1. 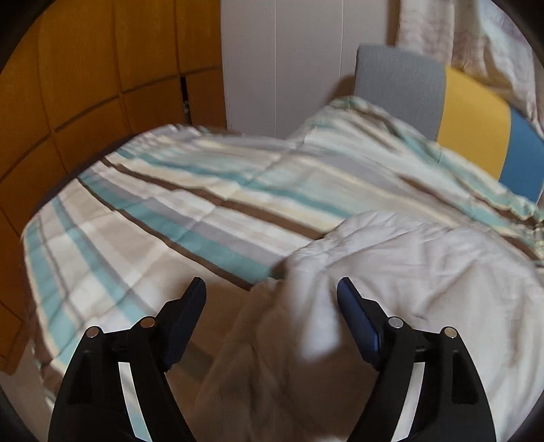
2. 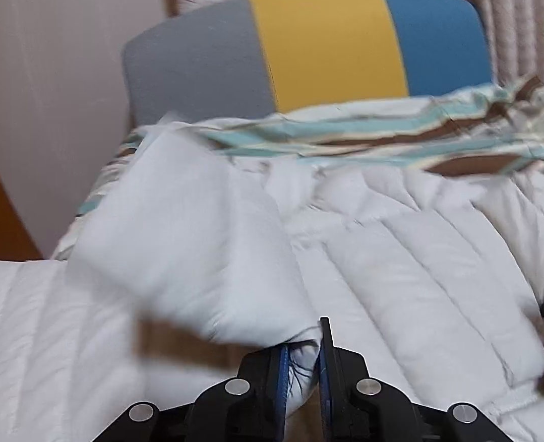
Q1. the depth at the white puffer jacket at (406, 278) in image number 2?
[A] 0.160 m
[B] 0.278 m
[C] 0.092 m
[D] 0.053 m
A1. A

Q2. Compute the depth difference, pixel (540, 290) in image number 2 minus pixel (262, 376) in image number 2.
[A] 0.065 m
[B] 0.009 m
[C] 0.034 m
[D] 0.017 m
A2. A

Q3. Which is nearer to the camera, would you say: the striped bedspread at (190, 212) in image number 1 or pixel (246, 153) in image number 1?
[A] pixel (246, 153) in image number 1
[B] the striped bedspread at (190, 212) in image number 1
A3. B

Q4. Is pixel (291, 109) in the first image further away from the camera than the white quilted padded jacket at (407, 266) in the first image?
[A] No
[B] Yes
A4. B

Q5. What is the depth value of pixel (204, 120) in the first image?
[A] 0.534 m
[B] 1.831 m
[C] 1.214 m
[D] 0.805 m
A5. C

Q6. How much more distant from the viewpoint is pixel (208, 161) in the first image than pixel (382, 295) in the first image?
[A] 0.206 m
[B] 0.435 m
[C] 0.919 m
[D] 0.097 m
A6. A

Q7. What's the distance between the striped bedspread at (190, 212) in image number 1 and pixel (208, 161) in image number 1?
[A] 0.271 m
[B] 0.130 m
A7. B

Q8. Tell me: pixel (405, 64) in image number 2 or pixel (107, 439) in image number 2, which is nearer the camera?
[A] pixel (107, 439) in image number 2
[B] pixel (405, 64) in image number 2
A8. A

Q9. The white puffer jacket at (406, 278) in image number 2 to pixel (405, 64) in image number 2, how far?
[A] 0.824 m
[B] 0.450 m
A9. A

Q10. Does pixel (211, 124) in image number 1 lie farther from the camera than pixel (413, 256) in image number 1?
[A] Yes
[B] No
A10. A

